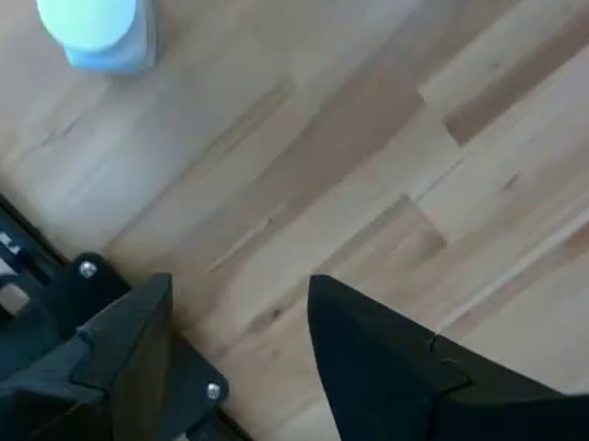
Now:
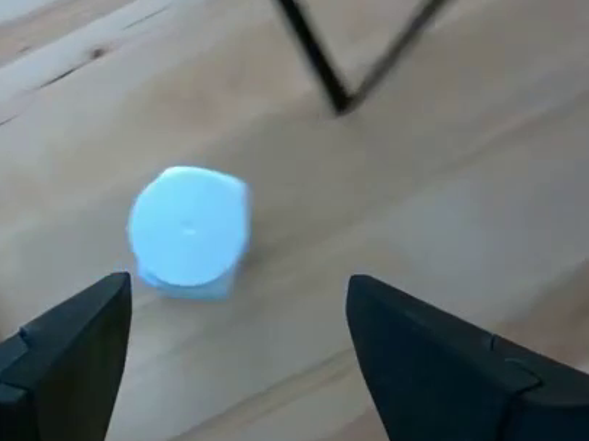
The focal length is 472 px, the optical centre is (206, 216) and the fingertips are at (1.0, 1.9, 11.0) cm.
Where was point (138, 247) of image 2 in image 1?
[55, 29]
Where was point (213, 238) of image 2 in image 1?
out of view
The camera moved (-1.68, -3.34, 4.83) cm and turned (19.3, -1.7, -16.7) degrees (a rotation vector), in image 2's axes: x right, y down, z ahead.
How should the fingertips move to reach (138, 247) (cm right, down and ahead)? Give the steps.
Match in image 1: (55, 29)
Lens distortion: small
With the camera's turn undone = (55, 29) rotated by (-19.3, 1.7, 16.7) degrees = (115, 166)
Parallax in y = 166 - 247 = -81 px
Pixels from centre = 166 - 216 = -50 px
Depth = (focal length × move down - pixels from centre × move ahead) / parallax = (472 × (-3.34) - (-50) × 4.83) / (-81) = (-1576.48 - (-241.5)) / (-81) = -1334.98 / (-81) = 16.5 cm
Right of the camera = (x - centre x) × depth / focal length = (138 - 206) × 16.5 / 472 = -2.4 cm
Down from the camera = (y - centre y) × depth / focal length = (247 - 216) × 16.5 / 472 = 1.1 cm
Offset = (right, down, depth) - fingertips = (-2.4, 1.1, 16.5) - (1.0, 1.9, 11.0) = (-3.4, -0.8, 5.5) cm
Between the fingers? no
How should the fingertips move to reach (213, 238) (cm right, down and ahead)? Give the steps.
Match in image 1: out of view, so can't triangulate
Estimated depth ≈ 15.7 cm
Right of the camera = (x - centre x) × depth / focal length = (213 - 206) × 15.7 / 472 = 0.2 cm
Down from the camera = (y - centre y) × depth / focal length = (238 - 216) × 15.7 / 472 = 0.7 cm
Offset = (right, down, depth) - fingertips = (0.2, 0.7, 15.7) - (1.0, 1.9, 11.0) = (-0.8, -1.2, 4.7) cm
Between the fingers? no
